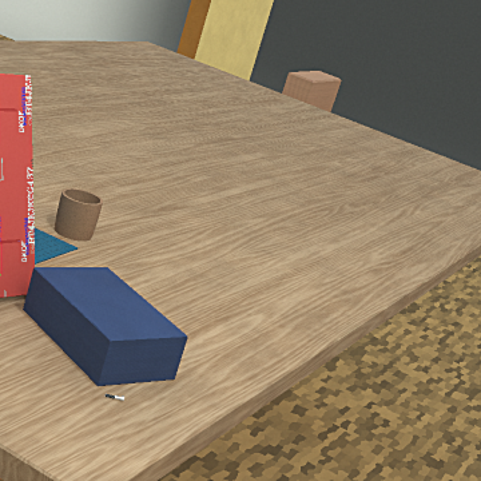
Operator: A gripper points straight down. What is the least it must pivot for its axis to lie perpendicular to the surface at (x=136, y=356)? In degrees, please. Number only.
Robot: 90
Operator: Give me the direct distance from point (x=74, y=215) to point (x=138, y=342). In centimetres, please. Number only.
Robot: 33.5
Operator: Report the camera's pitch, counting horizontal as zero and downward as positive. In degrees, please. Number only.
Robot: 18
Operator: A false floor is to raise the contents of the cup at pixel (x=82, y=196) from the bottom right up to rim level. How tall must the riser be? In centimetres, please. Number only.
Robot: 4.5
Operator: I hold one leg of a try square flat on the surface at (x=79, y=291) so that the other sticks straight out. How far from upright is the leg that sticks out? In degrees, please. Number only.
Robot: 0
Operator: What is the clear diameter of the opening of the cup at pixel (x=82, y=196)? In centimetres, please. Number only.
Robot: 4.4
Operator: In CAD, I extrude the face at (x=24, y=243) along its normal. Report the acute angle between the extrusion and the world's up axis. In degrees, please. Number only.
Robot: 67
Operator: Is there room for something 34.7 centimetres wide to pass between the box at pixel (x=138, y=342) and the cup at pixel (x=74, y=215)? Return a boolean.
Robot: False
